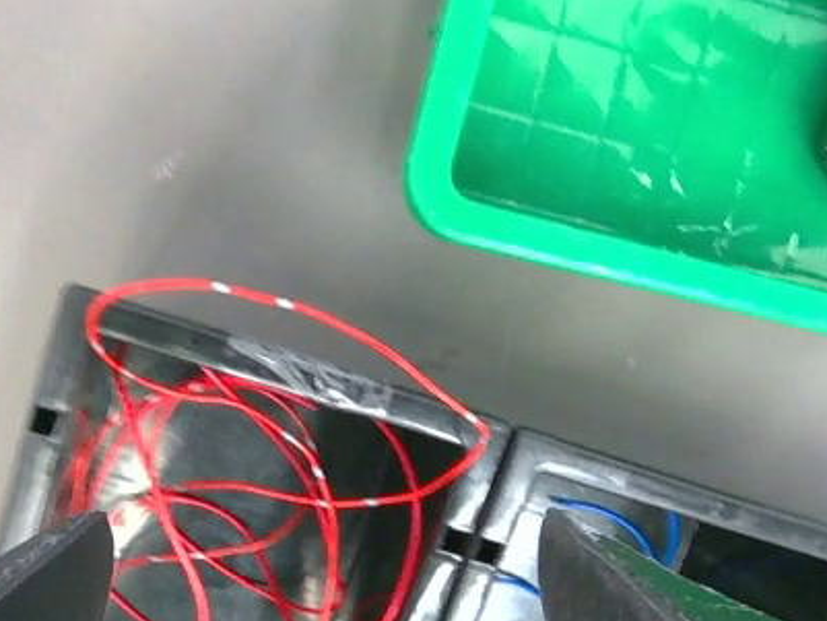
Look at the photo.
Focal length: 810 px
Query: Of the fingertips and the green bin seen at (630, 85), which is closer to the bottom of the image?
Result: the fingertips
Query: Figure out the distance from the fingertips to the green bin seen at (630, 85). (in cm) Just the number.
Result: 21
